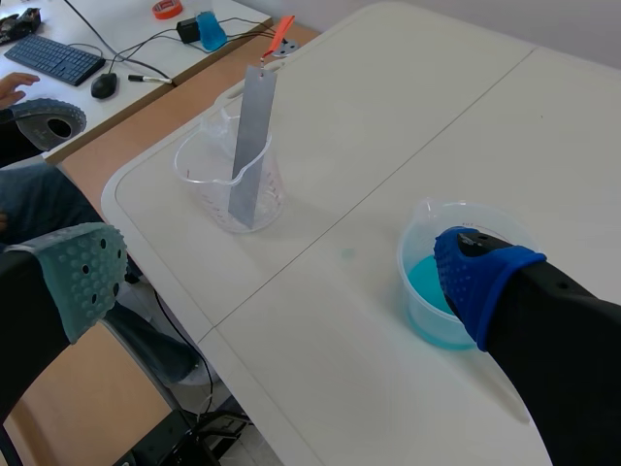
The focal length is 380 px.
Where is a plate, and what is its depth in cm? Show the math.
Location: (250, 146)
Endpoints: (241, 222), (261, 68)
Apparent span = sqrt((261 - 241)^2 + (222 - 68)^2) = 155 px
Physical span ≈ 14.1 cm
Distance = focal length * physical span / apparent span = 380 * 14.1 / 155 = 34.6 cm
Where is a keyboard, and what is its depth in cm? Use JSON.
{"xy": [49, 58], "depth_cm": 111.9}
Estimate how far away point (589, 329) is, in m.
0.066
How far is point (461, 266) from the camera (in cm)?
10.3
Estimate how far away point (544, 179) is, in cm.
38.1
